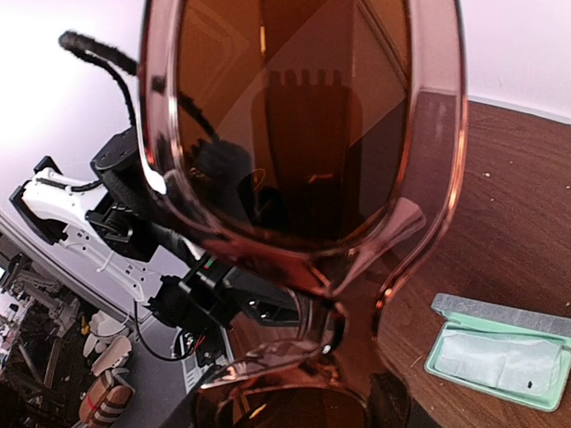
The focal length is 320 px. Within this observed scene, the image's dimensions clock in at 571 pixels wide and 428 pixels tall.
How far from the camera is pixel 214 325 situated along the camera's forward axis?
0.595 meters

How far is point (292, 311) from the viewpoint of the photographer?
20.6 cm

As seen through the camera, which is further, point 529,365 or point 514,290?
point 514,290

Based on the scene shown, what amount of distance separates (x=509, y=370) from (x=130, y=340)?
0.876 meters

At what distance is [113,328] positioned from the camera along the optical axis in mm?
778

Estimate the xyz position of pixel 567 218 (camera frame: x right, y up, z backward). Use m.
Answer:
(0.370, -0.007, -0.297)

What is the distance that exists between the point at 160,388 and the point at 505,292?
65.3cm

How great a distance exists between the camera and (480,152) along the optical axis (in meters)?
0.470

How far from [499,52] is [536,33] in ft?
0.341

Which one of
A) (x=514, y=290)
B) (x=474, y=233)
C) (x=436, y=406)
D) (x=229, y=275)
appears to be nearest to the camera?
(x=229, y=275)

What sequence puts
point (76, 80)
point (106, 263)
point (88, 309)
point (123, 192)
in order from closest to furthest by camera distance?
point (123, 192), point (106, 263), point (76, 80), point (88, 309)

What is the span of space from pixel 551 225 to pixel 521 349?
0.179 meters

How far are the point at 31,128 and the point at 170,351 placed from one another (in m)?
0.590

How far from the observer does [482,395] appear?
0.251m

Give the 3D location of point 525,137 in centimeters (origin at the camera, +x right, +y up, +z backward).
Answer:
(41.0, 13.0, -41.8)

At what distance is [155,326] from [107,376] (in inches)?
7.83

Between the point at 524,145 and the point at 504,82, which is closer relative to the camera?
the point at 524,145

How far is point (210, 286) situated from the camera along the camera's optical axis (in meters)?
0.191

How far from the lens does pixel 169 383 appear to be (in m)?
0.559

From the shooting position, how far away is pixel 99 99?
55.5cm

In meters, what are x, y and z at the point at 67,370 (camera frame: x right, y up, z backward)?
(-2.564, -1.834, -2.761)

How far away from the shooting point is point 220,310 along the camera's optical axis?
0.218m

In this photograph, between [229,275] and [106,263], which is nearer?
[229,275]
